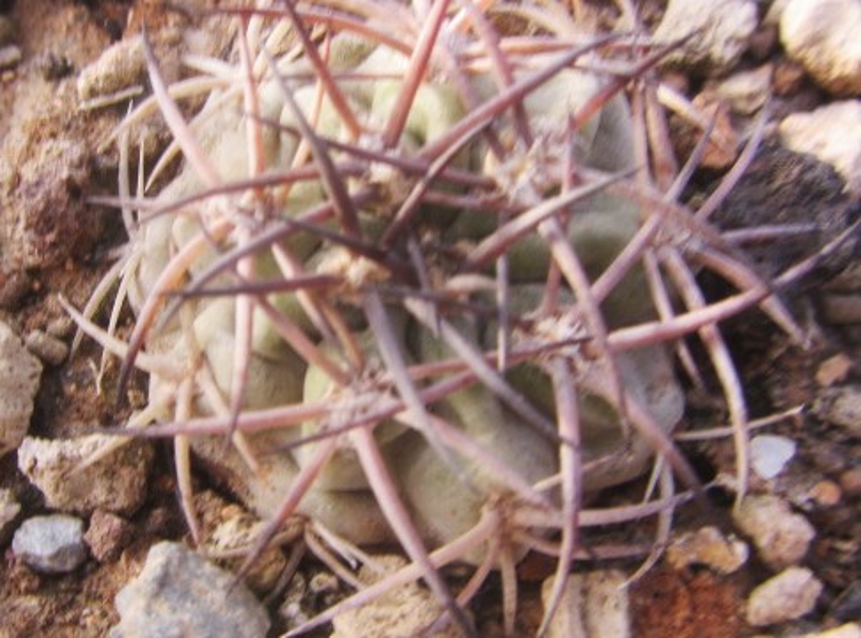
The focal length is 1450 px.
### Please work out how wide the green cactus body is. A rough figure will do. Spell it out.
Eight centimetres

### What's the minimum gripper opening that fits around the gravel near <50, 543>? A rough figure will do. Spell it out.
One centimetre

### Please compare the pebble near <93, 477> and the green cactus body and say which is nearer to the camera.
The green cactus body

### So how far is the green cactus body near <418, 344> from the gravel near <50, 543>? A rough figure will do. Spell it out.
Seven centimetres

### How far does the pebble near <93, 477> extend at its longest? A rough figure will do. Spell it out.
Two centimetres

